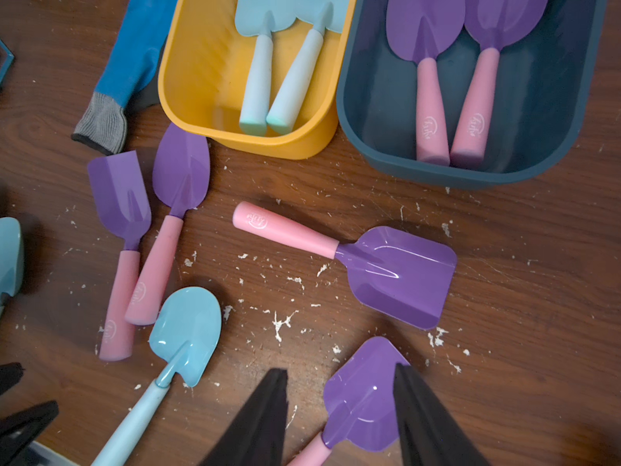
**Question:** Sideways adjustment for the pink handle at (254, 219)?
A) 7cm right B) 7cm left
**Answer:** B) 7cm left

**Question:** how far ahead of the gripper tips is the yellow bin at (207, 59) along its axis
A) 18cm B) 26cm
**Answer:** B) 26cm

**Question:** Figure out whether the purple shovel at (499, 21) lies left or right of the hand.
A) left B) right
**Answer:** B) right

**Question:** Tell me whether the yellow bin at (207, 59) is above or below the gripper axis in the wrist view, and how far.
A) 12cm down B) 12cm up
**Answer:** B) 12cm up

